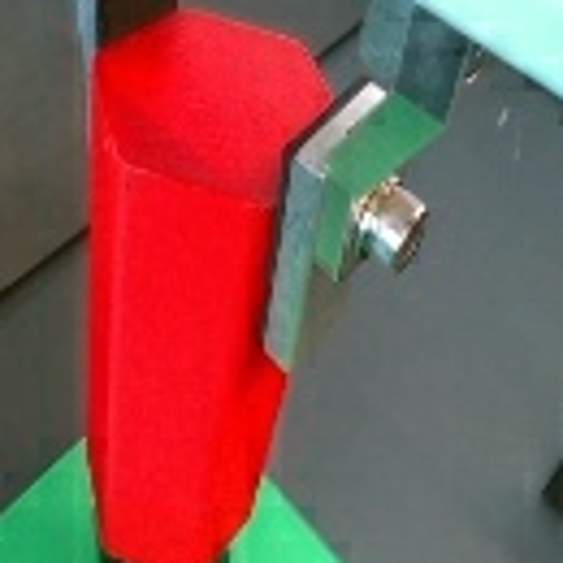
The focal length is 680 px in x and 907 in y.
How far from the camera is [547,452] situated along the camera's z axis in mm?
364

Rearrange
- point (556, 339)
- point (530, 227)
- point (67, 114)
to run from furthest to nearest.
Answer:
point (530, 227) > point (556, 339) > point (67, 114)

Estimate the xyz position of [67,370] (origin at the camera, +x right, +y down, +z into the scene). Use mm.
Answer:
(-109, 34, 334)

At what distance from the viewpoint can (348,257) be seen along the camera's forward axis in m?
0.12

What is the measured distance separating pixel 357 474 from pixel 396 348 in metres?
0.07

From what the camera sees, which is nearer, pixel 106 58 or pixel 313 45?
pixel 106 58

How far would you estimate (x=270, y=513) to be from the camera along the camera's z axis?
258mm

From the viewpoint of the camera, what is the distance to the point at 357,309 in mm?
393

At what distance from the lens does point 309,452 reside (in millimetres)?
336

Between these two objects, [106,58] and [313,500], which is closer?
[106,58]

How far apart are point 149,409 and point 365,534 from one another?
0.651 ft

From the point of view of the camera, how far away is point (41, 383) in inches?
12.90

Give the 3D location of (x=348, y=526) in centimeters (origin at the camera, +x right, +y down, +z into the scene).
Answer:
(3.1, 8.6, 31.9)

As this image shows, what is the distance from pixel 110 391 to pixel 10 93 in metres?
0.25

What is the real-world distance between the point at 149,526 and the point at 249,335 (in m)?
0.06

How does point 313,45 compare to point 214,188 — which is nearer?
point 214,188

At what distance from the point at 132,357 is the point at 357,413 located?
0.23m

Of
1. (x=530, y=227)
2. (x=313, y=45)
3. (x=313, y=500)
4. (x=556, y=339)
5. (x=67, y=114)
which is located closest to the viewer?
(x=313, y=500)

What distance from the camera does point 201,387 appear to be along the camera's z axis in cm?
13.8

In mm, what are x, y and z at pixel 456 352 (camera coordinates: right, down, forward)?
(94, 30, 389)

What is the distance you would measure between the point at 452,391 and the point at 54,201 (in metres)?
0.23

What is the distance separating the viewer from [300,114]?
134 millimetres

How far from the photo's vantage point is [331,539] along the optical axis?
0.31 meters
